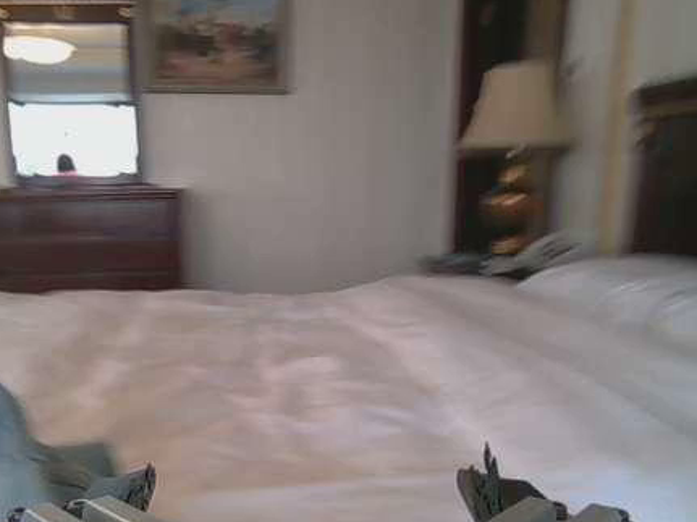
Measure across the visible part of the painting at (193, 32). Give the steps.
Physical size ≈ 77.6 cm
Opposite edges: (143, 31), (287, 34)
Size in the image = sqrt((287 - 143)^2 + (34 - 31)^2) = 144 px
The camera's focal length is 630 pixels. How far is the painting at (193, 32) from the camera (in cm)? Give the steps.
Distance = focal length * physical size / size in the image = 630 * 77.6 / 144 = 339.5 cm
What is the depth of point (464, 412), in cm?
79.1
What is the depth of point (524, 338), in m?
0.98
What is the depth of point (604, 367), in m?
0.82
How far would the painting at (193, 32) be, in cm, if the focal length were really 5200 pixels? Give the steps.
Distance = focal length * physical size / size in the image = 5200 * 77.6 / 144 = 2802.2 cm
